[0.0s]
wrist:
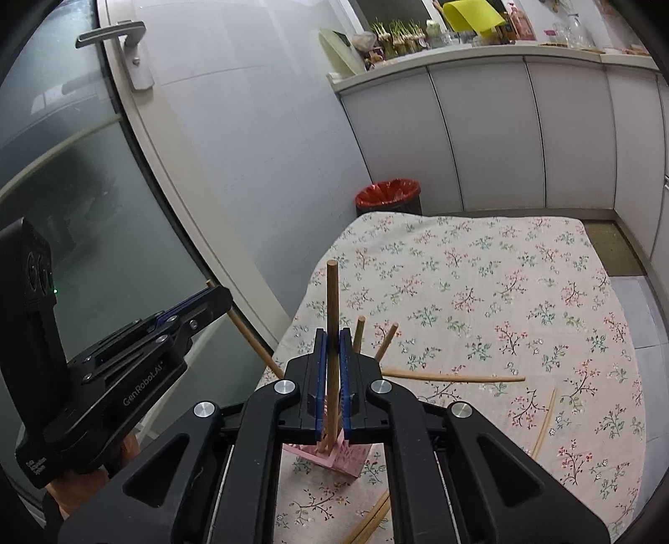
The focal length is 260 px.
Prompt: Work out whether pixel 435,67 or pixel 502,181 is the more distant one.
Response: pixel 502,181

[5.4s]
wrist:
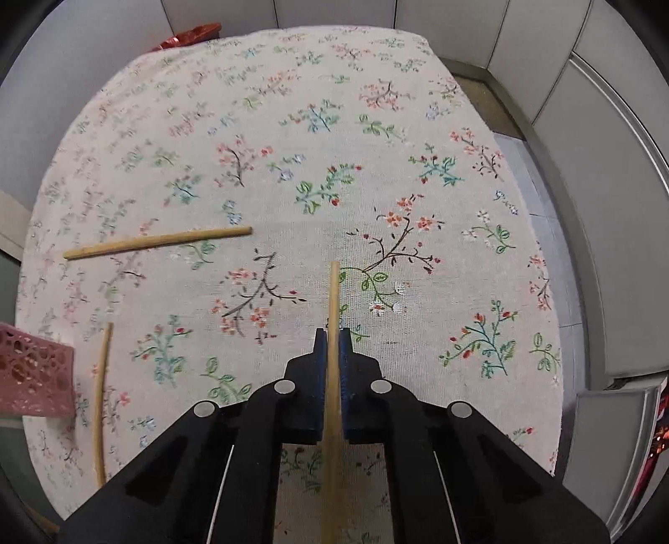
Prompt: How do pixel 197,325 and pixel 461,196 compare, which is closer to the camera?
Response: pixel 197,325

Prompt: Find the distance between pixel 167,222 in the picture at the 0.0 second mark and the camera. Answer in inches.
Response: about 12.3 in

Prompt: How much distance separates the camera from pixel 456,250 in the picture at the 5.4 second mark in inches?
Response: about 5.7 in

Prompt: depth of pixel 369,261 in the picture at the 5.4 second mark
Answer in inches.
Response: about 5.7 in

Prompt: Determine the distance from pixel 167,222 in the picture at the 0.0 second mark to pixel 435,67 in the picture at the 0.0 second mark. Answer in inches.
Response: about 38.5 in

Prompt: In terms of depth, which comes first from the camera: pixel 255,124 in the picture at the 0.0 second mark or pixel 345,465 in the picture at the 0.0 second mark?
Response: pixel 345,465 in the picture at the 0.0 second mark

